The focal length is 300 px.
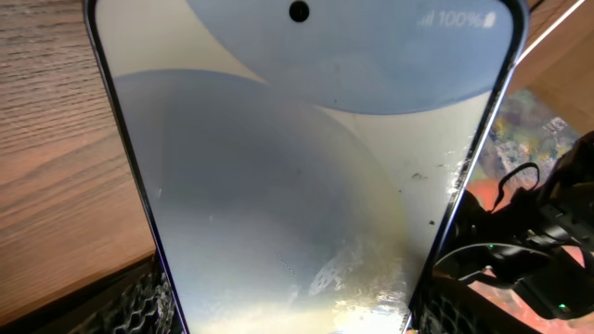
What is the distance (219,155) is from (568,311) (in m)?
0.426

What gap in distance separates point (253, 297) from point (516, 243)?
366 mm

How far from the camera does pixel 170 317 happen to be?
89 millimetres

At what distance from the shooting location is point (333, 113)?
0.065 metres

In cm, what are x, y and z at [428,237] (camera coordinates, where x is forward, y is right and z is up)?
(8.3, 3.6, -1.9)

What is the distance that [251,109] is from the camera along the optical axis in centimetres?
6.5

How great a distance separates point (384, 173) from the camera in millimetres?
73

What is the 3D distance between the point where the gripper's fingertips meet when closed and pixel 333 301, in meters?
0.015

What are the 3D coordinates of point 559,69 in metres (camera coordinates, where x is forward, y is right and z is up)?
(0.722, 0.633, 0.239)

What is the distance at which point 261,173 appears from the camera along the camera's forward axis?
0.072m

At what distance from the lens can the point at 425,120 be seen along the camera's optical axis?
0.066 m

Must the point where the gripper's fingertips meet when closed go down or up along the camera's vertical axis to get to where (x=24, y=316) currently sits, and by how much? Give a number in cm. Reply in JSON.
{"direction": "down", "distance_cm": 10.0}

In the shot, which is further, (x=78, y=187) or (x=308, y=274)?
(x=78, y=187)

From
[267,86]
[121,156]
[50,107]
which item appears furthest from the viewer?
[121,156]

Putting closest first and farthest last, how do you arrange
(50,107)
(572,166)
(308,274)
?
(308,274), (50,107), (572,166)

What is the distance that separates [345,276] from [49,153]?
149mm

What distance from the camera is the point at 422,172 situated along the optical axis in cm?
7.3

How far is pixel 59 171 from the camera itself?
0.156 meters

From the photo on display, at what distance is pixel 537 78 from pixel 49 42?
3.235ft

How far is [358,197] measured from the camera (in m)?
0.076

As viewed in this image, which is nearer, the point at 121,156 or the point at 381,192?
the point at 381,192

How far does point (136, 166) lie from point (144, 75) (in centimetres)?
2.3

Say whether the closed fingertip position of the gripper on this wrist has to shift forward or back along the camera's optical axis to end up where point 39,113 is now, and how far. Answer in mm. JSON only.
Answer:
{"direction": "forward", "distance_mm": 30}

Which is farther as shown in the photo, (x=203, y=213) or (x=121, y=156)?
(x=121, y=156)

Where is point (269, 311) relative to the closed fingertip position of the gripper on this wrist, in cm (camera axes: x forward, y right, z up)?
(0.4, -0.8, -1.4)

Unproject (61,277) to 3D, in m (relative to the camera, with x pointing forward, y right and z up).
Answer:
(0.250, -0.198, -0.092)

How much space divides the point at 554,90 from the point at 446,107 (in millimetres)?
938
